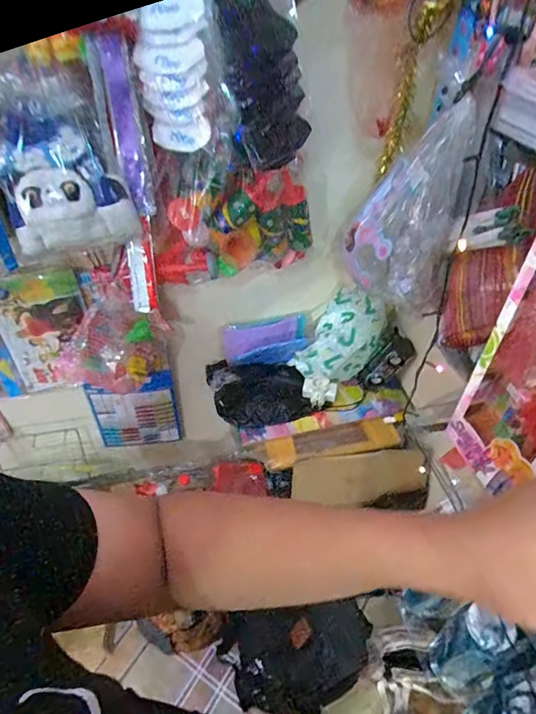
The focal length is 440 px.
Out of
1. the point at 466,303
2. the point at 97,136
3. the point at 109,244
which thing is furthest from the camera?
the point at 109,244

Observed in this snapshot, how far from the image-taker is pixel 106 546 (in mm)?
318

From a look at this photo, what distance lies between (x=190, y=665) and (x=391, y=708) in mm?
553

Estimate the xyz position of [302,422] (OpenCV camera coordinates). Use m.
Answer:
(0.093, 0.176, 1.194)

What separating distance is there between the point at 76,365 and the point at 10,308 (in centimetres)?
20.2

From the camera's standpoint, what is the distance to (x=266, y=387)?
49.78 inches

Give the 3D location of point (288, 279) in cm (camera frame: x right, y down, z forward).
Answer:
(5.4, -21.0, 119.7)

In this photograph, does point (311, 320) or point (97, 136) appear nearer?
point (97, 136)

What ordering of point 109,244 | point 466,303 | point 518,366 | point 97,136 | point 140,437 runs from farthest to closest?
point 140,437 → point 109,244 → point 97,136 → point 466,303 → point 518,366

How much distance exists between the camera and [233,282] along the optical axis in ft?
3.797

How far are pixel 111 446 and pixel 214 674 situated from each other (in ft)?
2.484

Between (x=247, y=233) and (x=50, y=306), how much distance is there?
540mm

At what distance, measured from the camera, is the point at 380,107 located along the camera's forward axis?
0.916 metres

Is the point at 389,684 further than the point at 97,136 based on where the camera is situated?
Yes

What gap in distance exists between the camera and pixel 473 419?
640mm

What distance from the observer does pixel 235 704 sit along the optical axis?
1197 mm

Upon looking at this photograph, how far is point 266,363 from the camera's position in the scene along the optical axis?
1.283 metres

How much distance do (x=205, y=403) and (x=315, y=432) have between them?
547 millimetres

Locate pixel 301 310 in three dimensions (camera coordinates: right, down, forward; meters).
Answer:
(0.093, -0.130, 1.241)

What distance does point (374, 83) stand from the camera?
0.867 m

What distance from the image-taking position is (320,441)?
1.157 metres

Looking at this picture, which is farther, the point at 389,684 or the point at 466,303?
the point at 389,684

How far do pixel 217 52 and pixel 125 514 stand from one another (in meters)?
0.644
